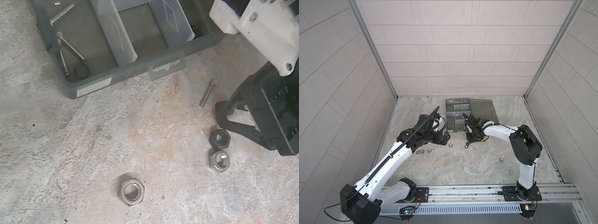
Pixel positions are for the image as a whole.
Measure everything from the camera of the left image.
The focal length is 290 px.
Input: The point at 201,90 and the point at 93,170: which of them is farther from the lens?
A. the point at 201,90
B. the point at 93,170
Output: A
Input: The box at 103,84 and the point at 274,127: which of them is farther from the lens?
A. the point at 274,127
B. the box at 103,84
Output: B
Input: How far would I have to move to get from the box at 103,84 to the point at 192,186 in a straight line?
A. 0.281 m
B. 0.581 m
C. 0.136 m
D. 1.202 m
Output: C
Input: How much distance separates the camera from the point at 55,146?
A. 0.275 m
B. 0.070 m
C. 0.139 m
Output: A
Input: Can you tell how far the point at 65,154 is from the camera?
A. 0.462 m
B. 0.276 m
Output: B
Input: The point at 93,170 from the point at 134,89, distance?
A. 0.089 m
B. 0.178 m
Output: A
